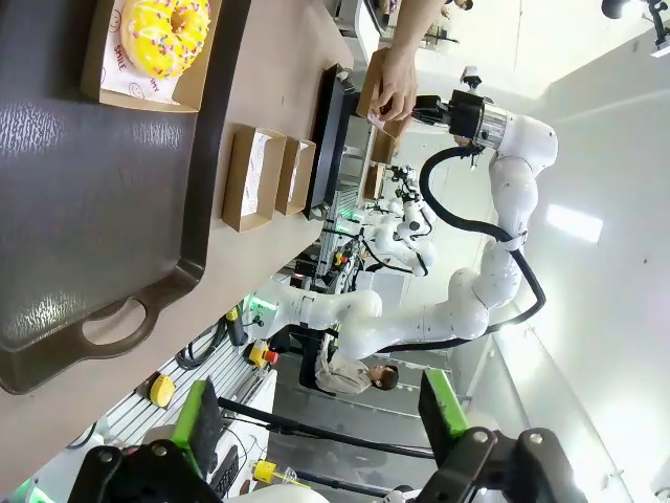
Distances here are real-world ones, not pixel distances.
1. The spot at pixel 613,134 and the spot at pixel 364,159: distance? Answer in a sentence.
The distance of the spot at pixel 613,134 from the spot at pixel 364,159 is about 1.89 meters.
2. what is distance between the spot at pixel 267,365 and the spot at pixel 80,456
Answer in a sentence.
The vector from the spot at pixel 267,365 to the spot at pixel 80,456 has a length of 1.01 meters.
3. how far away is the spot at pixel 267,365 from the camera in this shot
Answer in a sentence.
Measured from the camera, the spot at pixel 267,365 is 1.38 meters away.
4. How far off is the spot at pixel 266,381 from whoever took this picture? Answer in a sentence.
The image puts the spot at pixel 266,381 at a depth of 1.35 meters.
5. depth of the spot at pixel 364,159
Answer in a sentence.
Along the camera's viewing axis, the spot at pixel 364,159 is 2.42 meters out.
